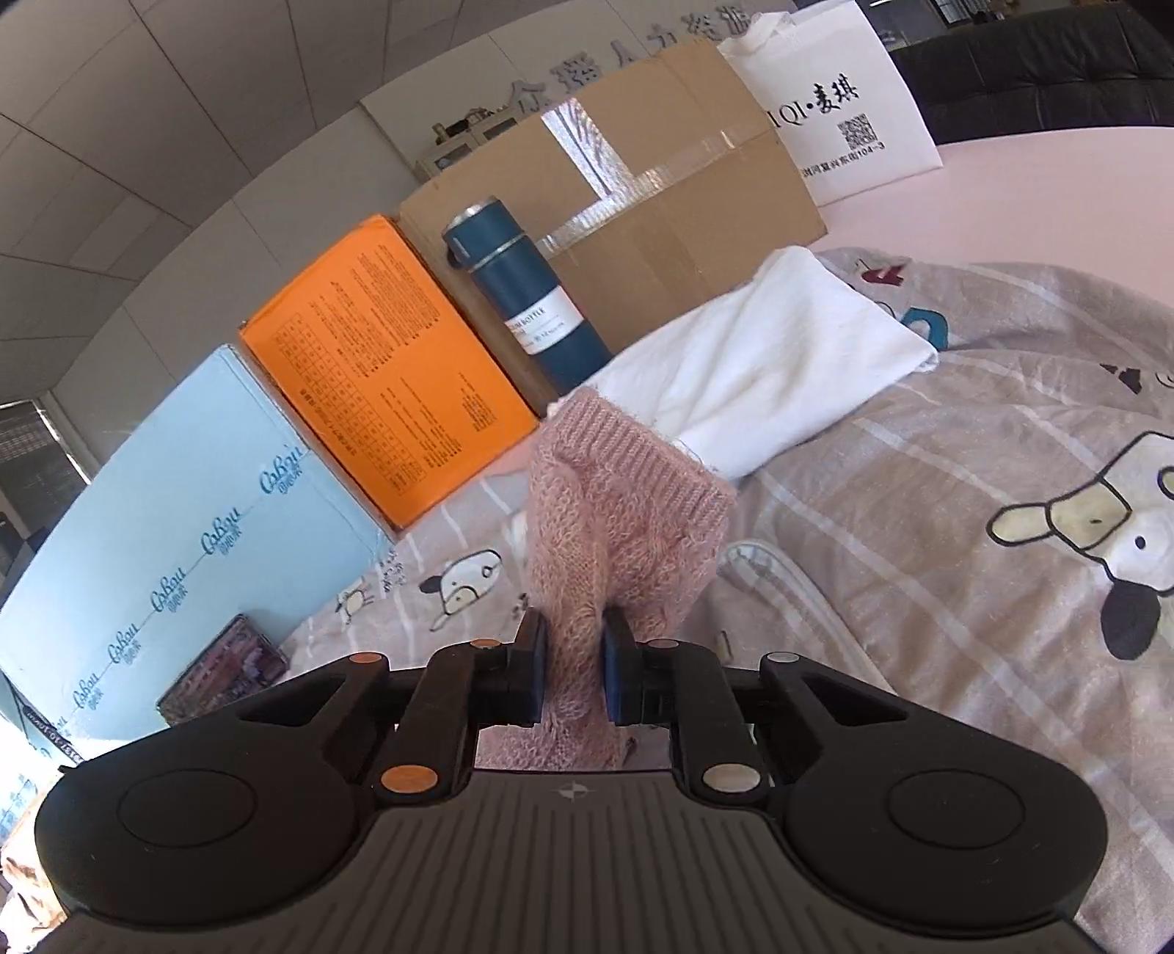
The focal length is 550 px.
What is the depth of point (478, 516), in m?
0.442
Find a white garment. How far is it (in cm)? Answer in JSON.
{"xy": [764, 365], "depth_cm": 27.0}
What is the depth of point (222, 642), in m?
0.447
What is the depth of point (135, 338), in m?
3.072
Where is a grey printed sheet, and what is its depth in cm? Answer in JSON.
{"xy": [968, 544], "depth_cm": 13.4}
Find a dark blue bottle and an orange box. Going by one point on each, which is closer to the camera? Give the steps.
Dark blue bottle: pixel (486, 243), depth: about 43.1 cm
Orange box: pixel (360, 343), depth: about 50.8 cm
Depths: 43.1 < 50.8
Answer: dark blue bottle
